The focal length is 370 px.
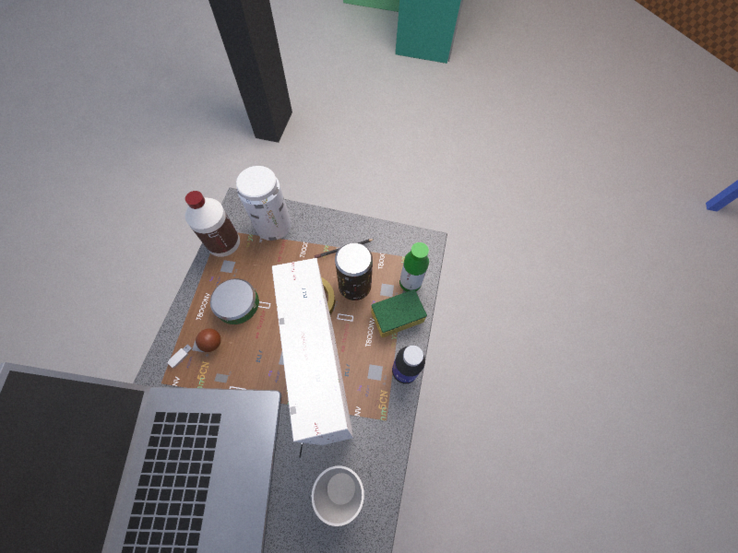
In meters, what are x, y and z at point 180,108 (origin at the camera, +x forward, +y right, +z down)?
(1.959, -0.986, -0.880)

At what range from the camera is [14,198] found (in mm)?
1703

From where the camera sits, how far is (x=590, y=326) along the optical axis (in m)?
1.496

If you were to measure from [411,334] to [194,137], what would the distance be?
170.3cm

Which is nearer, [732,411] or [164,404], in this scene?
[164,404]

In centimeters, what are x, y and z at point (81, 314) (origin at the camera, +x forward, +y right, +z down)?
(147.9, -113.4, 15.1)

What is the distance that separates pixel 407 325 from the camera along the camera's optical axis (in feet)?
2.302

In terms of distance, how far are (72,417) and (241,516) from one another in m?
0.288

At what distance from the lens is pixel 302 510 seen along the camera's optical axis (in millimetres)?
596

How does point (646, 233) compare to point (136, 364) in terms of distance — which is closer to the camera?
point (136, 364)

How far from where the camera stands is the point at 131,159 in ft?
5.936

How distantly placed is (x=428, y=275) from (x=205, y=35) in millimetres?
2295

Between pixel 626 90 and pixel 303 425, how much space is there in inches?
100.62

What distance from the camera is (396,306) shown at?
0.700 m

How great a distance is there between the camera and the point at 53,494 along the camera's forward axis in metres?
0.508

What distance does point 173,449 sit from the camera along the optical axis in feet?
2.021

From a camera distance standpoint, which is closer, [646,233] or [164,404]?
[164,404]
